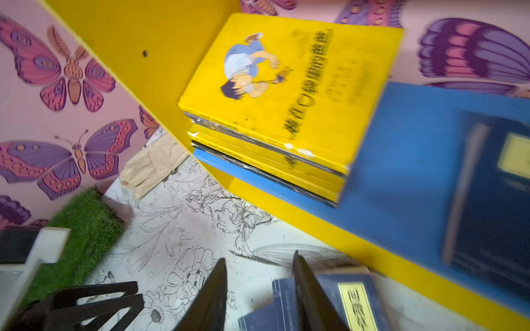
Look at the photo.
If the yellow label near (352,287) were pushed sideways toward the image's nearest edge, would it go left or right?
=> Right
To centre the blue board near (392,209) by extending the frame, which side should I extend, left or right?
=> Right
